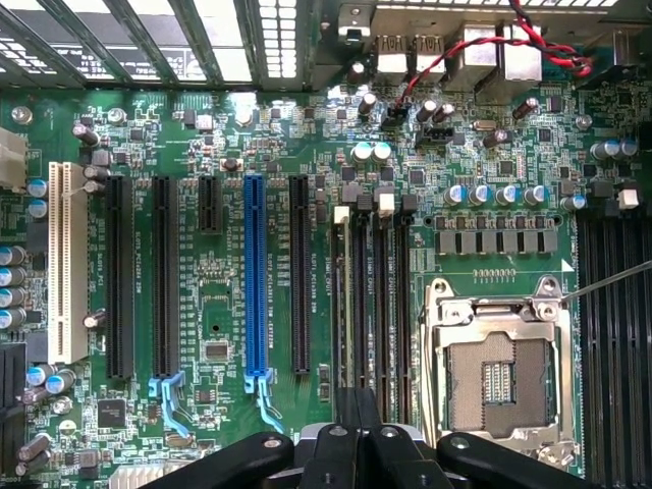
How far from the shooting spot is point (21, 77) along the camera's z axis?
0.176m

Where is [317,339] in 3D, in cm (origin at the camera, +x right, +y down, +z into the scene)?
(-0.4, 4.3, 19.1)

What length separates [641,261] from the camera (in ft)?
0.660

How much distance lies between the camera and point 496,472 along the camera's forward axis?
0.084 metres

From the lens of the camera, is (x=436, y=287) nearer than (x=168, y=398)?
No

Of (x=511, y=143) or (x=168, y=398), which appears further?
(x=511, y=143)

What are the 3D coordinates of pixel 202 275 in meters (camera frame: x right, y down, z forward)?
(-0.058, 0.012, 0.188)

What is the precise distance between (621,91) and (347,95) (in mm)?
145

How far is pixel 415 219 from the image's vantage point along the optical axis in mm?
197

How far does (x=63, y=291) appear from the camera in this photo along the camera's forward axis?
0.559ft

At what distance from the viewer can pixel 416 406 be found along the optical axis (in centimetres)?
19.2

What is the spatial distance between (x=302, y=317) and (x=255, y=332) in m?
0.023

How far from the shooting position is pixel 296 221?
190 mm

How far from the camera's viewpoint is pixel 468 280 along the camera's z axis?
19.8cm

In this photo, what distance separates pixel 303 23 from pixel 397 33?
2.31 inches

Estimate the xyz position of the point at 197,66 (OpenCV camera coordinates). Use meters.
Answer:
(-0.059, -0.084, 0.184)

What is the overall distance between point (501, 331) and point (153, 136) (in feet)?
0.632

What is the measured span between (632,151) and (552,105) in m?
0.045

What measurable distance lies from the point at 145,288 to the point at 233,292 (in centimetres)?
4.1

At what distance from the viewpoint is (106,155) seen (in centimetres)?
18.5
